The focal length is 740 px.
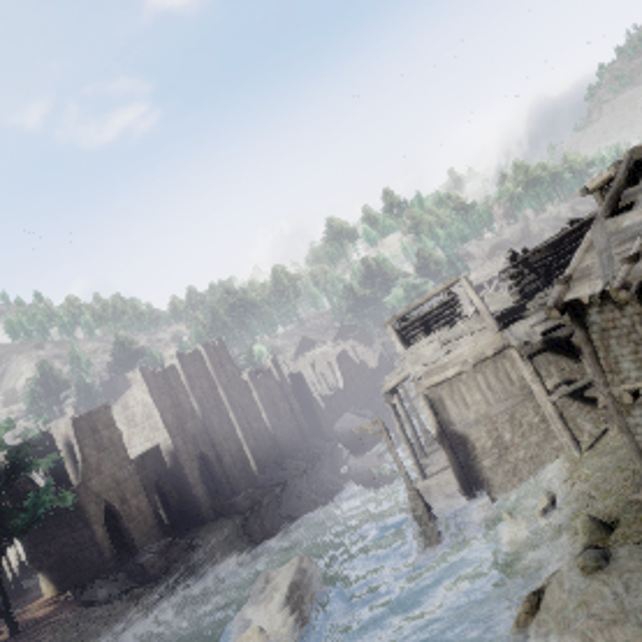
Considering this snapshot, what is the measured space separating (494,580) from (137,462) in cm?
3433

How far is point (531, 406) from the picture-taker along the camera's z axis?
37.0 m

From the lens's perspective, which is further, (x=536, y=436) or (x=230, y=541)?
(x=230, y=541)

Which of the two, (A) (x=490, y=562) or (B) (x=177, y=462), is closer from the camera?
(A) (x=490, y=562)

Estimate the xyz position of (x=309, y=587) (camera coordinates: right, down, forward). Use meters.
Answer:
(-0.76, 11.46, 34.25)

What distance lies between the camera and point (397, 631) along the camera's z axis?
27539 millimetres

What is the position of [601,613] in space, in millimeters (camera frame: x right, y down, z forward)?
(6397, 6688, 19120)

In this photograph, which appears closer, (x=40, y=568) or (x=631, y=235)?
(x=631, y=235)

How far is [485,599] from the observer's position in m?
26.0

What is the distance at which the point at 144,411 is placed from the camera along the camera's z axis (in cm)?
5762

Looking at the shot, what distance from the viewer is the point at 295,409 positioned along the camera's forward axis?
75178mm

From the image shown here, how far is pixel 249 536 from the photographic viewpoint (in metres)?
52.2

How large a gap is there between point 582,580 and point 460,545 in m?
12.0

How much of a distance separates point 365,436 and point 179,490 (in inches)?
643

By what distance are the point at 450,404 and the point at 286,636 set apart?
1298 centimetres

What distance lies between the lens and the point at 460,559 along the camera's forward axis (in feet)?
101

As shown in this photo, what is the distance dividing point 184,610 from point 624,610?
27.7 metres

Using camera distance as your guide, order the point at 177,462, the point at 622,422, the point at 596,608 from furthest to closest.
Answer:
1. the point at 177,462
2. the point at 622,422
3. the point at 596,608

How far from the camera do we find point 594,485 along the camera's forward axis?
97.1 ft

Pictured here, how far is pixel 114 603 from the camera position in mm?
44260

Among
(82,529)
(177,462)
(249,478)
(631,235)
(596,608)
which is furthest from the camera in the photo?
(249,478)

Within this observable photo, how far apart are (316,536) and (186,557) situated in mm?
9833

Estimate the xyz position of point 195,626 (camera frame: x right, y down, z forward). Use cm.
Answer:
(-643, 1487, 3824)
